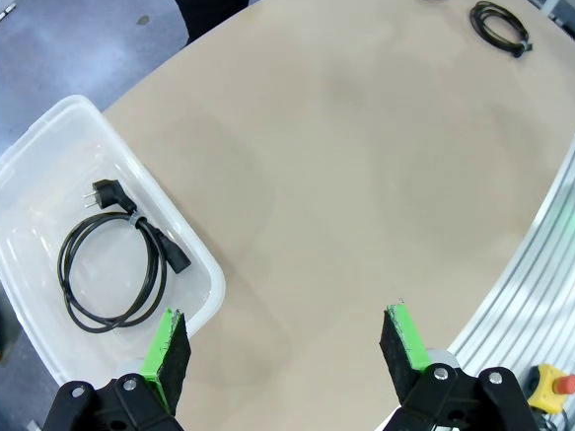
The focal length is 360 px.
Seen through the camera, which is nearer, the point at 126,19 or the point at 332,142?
the point at 332,142

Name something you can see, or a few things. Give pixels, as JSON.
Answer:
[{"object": "clear plastic bin", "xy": [30, 170]}]

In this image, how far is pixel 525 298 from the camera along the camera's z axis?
0.564 m

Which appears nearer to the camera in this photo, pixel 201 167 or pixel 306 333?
pixel 306 333

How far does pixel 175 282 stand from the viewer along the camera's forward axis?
422 mm

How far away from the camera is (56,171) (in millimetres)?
439

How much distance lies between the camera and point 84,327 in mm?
362

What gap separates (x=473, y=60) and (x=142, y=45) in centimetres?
168.7

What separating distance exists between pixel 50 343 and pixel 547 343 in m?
0.803

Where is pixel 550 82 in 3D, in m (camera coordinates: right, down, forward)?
(0.528, -0.271, 0.545)

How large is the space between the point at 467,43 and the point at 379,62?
0.202 meters

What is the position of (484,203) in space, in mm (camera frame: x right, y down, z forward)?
(285, -19, 464)

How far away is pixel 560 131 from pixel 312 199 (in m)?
0.492

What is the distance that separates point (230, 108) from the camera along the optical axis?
0.503 meters

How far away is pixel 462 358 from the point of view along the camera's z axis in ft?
1.751

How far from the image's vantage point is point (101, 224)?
422 millimetres

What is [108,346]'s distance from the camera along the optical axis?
39.2cm

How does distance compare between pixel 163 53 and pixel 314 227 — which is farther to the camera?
pixel 163 53
